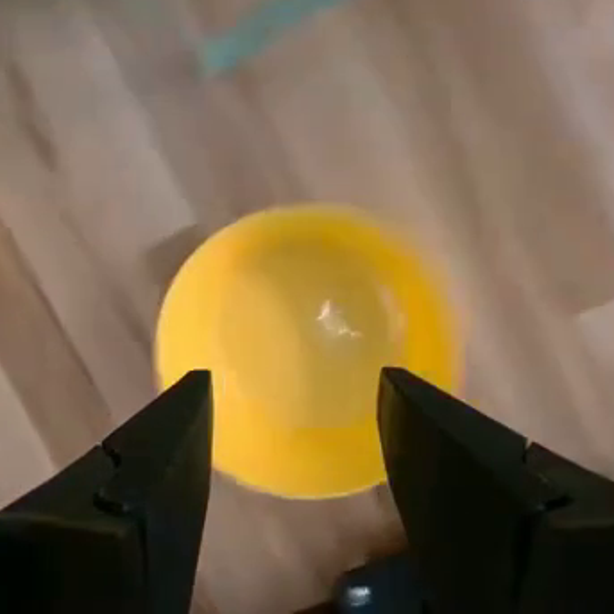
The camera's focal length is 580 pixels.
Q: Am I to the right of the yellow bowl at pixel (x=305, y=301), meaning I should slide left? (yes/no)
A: No.
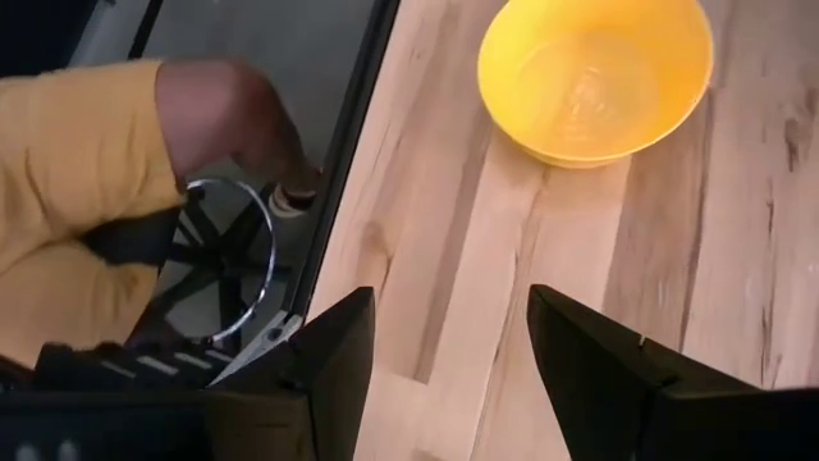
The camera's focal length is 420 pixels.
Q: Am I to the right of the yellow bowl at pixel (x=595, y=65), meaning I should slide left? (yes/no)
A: No.
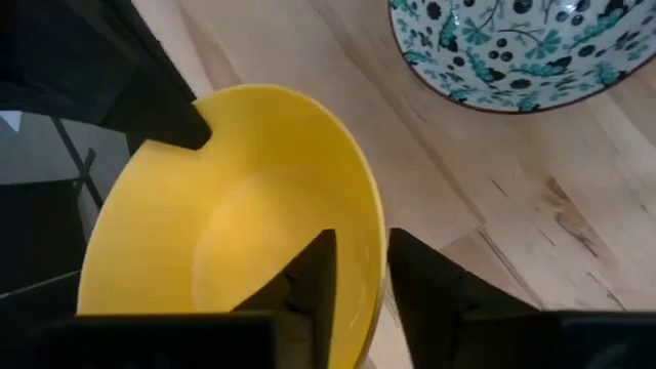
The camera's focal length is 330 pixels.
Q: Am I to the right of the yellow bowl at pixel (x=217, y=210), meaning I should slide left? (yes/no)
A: Yes.
